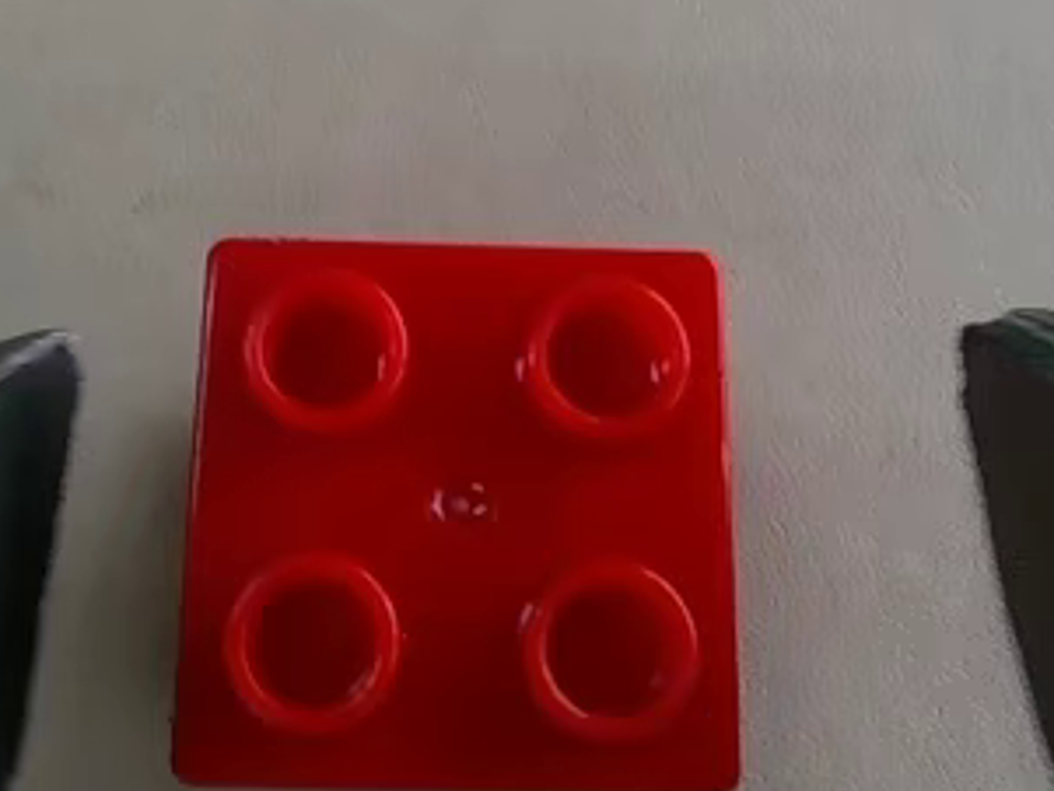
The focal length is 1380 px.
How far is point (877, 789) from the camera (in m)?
0.103
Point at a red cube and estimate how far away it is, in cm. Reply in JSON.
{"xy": [456, 579], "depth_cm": 8.7}
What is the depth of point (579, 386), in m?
0.092
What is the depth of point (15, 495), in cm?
8.5
